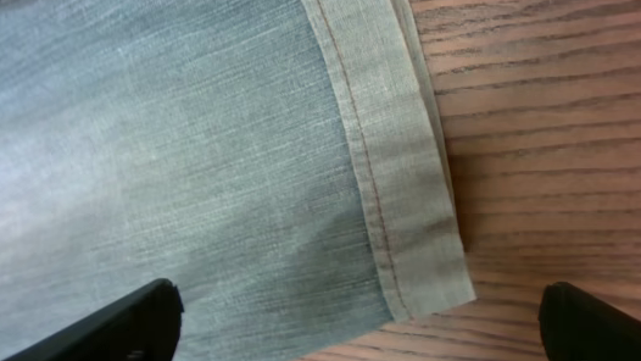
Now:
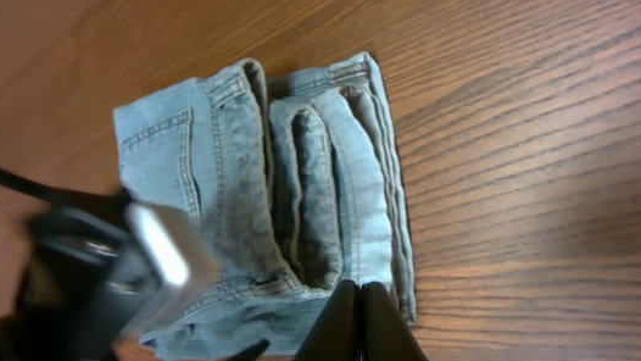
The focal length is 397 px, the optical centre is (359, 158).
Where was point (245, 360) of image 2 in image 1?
moved
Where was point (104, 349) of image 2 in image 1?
moved
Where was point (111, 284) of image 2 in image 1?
out of view
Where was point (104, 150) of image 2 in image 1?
out of view
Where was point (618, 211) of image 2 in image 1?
[576, 227]
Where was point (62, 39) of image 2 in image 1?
out of view
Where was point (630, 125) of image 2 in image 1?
[621, 122]
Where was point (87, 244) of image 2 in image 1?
out of view
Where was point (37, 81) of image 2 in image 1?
out of view
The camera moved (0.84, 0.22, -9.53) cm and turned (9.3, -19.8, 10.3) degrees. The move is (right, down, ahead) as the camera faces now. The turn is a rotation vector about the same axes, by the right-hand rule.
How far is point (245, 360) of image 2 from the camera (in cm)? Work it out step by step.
In image 1: it moved, so can't triangulate
Depth ≈ 21.9 cm
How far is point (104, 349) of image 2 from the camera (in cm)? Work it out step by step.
In image 1: it moved, so can't triangulate
Depth ≈ 16.9 cm
